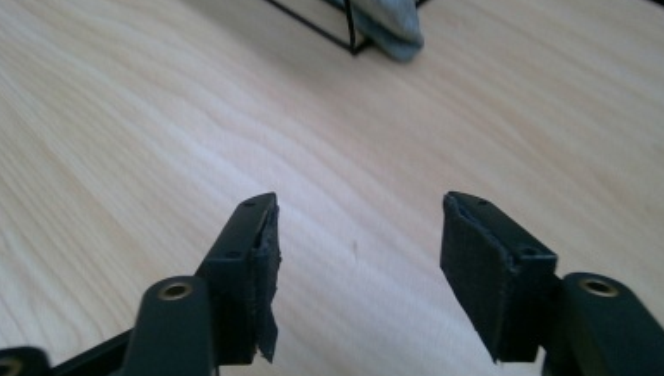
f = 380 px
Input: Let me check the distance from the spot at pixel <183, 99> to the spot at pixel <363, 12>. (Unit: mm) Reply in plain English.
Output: Going straight from the spot at pixel <183, 99> to the spot at pixel <363, 12> covers 128 mm.
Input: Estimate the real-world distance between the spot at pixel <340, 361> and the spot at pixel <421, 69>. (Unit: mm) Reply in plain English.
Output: A string stretched from the spot at pixel <340, 361> to the spot at pixel <421, 69> would measure 186 mm.
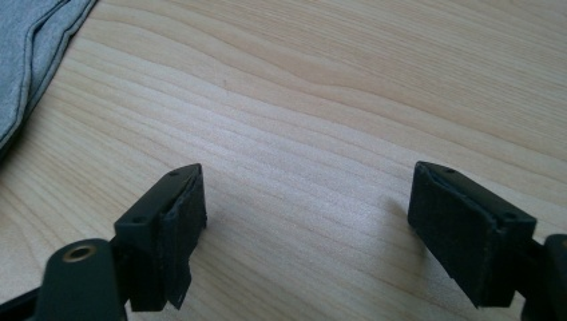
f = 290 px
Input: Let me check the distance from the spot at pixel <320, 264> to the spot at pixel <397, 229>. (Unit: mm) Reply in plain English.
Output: Going straight from the spot at pixel <320, 264> to the spot at pixel <397, 229> covers 31 mm.
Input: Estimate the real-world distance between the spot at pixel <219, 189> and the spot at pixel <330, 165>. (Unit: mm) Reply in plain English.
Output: A string stretched from the spot at pixel <219, 189> to the spot at pixel <330, 165> would measure 45 mm.
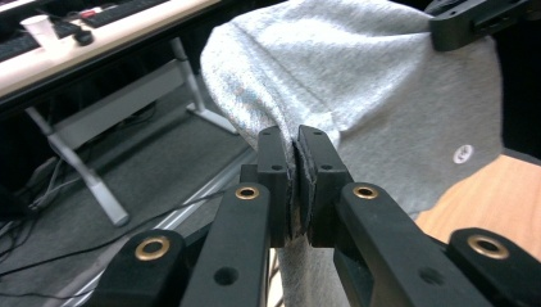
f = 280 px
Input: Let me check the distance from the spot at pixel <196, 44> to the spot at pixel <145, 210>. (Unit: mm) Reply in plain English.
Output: Going straight from the spot at pixel <196, 44> to the spot at pixel <145, 210> covers 1380 mm.
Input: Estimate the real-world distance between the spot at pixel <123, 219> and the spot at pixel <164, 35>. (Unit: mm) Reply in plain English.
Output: A string stretched from the spot at pixel <123, 219> to the spot at pixel <164, 35> would measure 849 mm.
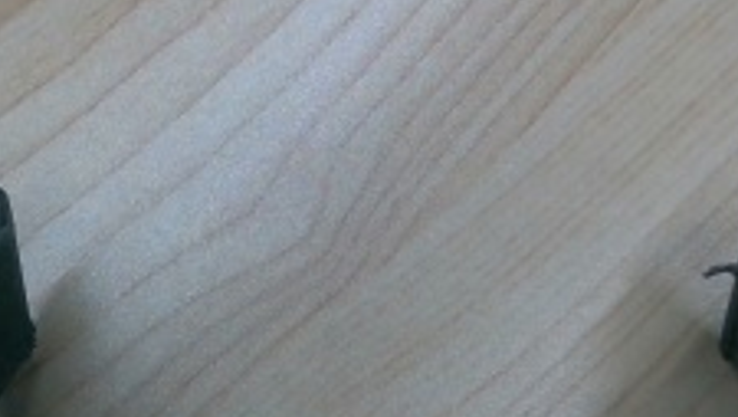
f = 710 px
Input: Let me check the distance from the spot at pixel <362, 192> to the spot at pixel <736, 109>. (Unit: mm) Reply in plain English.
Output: Going straight from the spot at pixel <362, 192> to the spot at pixel <736, 109> covers 62 mm.
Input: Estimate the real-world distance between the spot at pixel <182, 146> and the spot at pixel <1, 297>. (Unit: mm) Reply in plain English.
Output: A string stretched from the spot at pixel <182, 146> to the spot at pixel <1, 297> would measure 38 mm.
